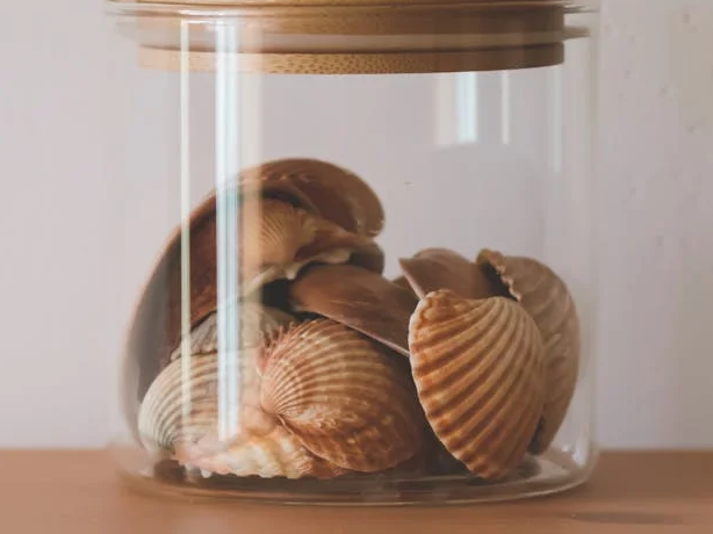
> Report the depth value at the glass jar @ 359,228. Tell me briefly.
The glass jar @ 359,228 appears at a camera distance of 49.5 cm.
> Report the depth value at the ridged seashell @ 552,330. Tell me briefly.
The ridged seashell @ 552,330 lies at roughly 48.2 cm from the camera.
